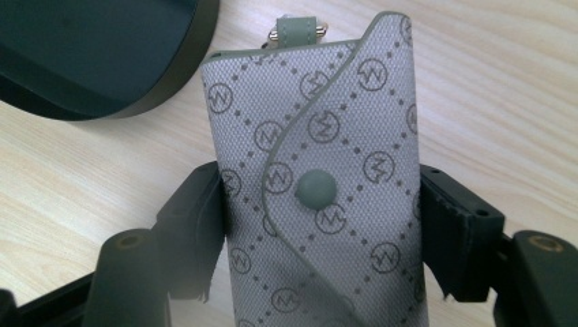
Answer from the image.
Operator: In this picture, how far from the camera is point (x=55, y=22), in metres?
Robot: ~0.175 metres
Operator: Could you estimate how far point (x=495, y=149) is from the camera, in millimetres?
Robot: ~168 millimetres
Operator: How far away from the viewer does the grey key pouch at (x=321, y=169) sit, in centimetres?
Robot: ~7.6 centimetres
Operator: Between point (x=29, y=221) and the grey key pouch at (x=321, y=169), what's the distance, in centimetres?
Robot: ~22.5 centimetres
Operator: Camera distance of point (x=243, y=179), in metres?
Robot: ~0.080 metres
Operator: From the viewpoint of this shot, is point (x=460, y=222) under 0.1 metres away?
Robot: Yes
